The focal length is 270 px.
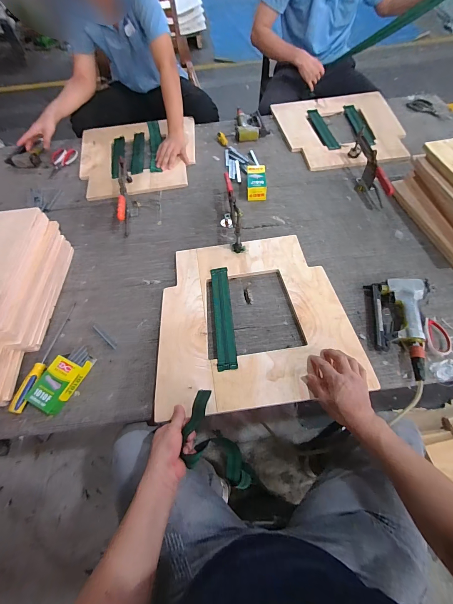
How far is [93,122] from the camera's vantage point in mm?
1235

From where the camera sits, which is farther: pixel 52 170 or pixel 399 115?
pixel 399 115

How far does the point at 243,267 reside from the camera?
2.526ft

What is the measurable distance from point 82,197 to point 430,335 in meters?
1.158

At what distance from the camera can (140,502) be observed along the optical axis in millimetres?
420

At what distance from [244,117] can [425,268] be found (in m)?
0.938

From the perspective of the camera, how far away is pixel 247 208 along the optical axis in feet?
2.949

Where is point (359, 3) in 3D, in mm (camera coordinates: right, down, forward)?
(580, -1304, 1173)

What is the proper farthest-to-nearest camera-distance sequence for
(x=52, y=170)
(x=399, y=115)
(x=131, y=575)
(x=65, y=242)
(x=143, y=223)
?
1. (x=399, y=115)
2. (x=52, y=170)
3. (x=143, y=223)
4. (x=65, y=242)
5. (x=131, y=575)

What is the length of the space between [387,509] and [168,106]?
1351 mm

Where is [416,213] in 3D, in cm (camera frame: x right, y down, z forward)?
(57.0, -26.6, 80.6)

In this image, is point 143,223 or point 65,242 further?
point 143,223

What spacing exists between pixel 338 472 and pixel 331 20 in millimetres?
1748

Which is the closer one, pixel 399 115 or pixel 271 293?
pixel 271 293

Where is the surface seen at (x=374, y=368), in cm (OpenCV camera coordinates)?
(34.0, 15.2, 61.5)

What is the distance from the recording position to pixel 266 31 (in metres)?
1.187

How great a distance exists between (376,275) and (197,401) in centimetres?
58.4

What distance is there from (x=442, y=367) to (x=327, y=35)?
151.5 centimetres

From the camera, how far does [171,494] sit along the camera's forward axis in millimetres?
451

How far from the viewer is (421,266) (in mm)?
741

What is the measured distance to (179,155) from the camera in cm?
103.6

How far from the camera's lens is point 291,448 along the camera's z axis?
987mm

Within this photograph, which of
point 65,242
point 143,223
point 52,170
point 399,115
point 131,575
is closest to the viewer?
point 131,575
